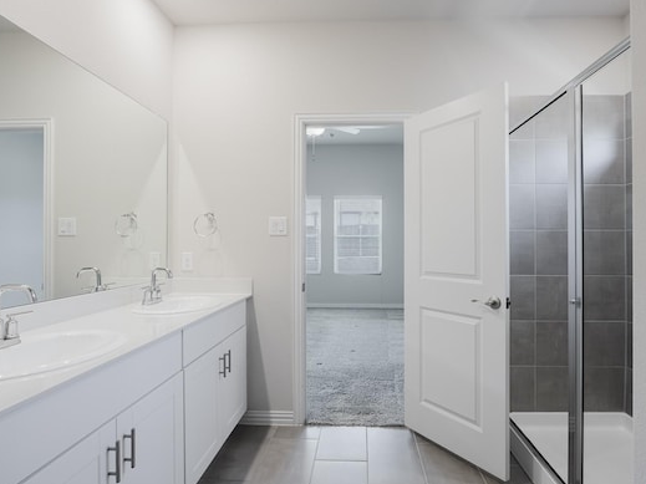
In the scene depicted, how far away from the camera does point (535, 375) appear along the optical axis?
2.27m

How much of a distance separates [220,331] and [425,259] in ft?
3.99

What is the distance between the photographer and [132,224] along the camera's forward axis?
2.23 m

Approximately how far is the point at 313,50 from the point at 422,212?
130 cm

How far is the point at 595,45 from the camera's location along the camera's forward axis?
234cm

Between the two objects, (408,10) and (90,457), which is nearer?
(90,457)

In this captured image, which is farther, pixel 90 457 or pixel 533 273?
pixel 533 273

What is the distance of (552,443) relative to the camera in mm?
1962

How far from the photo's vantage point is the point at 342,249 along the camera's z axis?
22.7ft

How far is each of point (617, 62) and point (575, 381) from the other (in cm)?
189

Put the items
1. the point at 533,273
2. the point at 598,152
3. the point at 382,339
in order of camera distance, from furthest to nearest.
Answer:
the point at 382,339 → the point at 533,273 → the point at 598,152

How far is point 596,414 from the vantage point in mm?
1968

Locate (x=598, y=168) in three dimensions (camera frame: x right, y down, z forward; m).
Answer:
(1.43, -0.38, 1.90)

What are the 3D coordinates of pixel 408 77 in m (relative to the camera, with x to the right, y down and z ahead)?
(0.57, -1.07, 2.48)

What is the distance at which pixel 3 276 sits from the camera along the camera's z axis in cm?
146

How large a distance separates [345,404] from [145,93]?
2.41 meters

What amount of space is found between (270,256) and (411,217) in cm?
95

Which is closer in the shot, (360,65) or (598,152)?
(598,152)

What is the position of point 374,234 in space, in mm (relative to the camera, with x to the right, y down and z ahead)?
(930, -133, 6825)

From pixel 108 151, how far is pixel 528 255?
2.43m

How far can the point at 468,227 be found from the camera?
79.0 inches

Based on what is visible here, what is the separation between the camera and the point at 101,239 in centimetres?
199

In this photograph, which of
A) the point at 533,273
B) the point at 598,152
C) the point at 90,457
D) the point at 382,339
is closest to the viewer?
the point at 90,457
